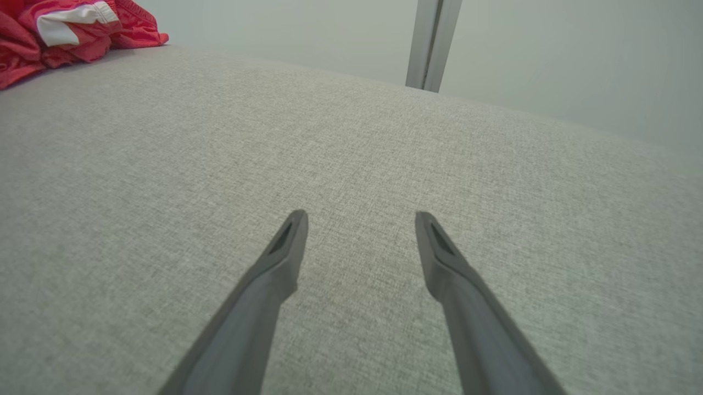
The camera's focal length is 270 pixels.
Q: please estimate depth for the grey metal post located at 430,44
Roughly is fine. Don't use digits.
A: Fifty-four centimetres
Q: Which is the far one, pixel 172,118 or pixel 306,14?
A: Pixel 306,14
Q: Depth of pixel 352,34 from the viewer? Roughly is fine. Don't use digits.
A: Fifty-eight centimetres
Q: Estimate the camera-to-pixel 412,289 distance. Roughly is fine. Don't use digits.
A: Twelve centimetres
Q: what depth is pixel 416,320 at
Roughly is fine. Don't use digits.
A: Eleven centimetres
